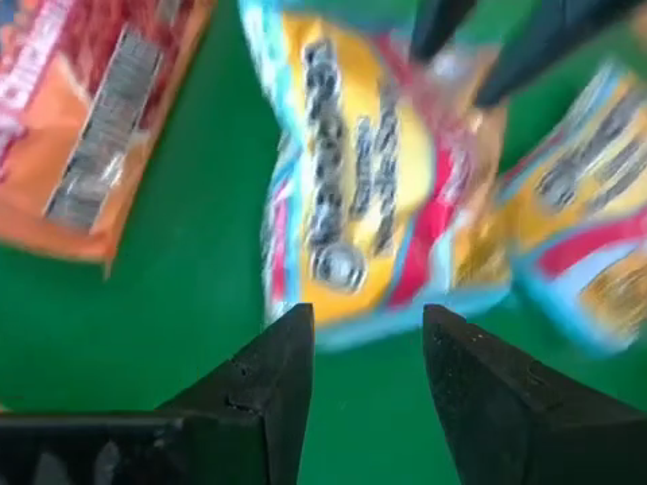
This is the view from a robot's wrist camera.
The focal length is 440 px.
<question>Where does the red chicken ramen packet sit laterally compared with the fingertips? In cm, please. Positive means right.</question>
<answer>-10.1</answer>
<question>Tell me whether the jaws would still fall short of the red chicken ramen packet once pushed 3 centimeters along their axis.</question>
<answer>yes</answer>
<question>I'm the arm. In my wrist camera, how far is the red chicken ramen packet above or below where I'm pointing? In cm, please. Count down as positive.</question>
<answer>-5.8</answer>
